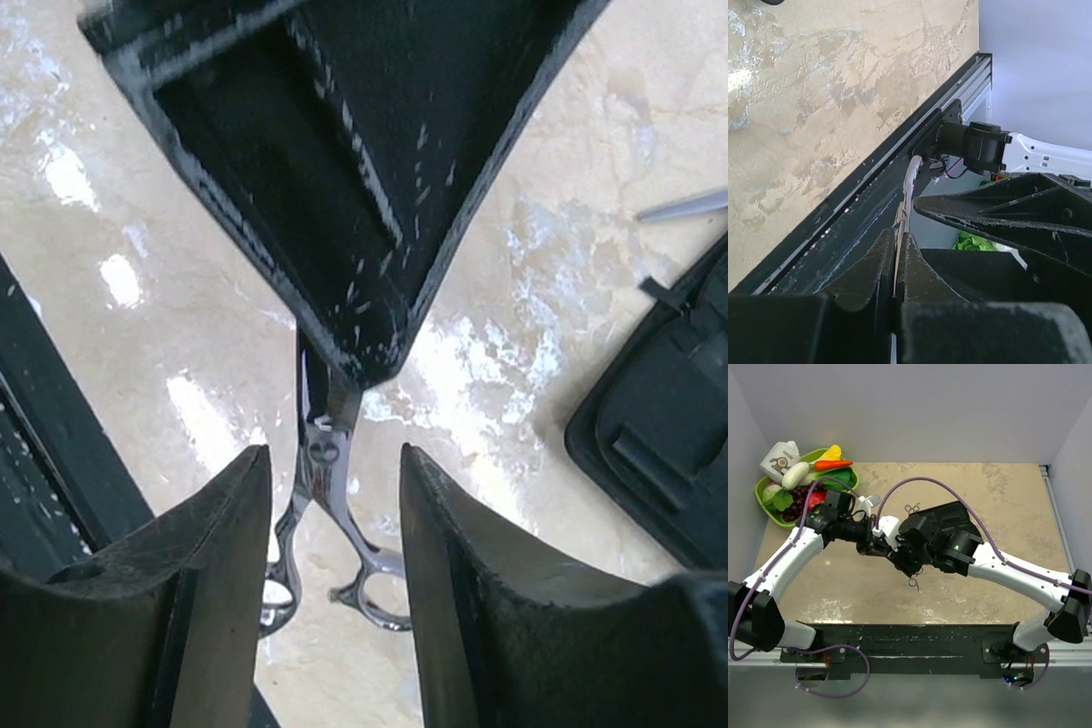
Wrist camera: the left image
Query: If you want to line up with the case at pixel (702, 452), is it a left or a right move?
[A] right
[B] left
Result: A
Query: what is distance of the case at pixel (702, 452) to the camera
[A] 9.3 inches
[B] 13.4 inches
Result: B
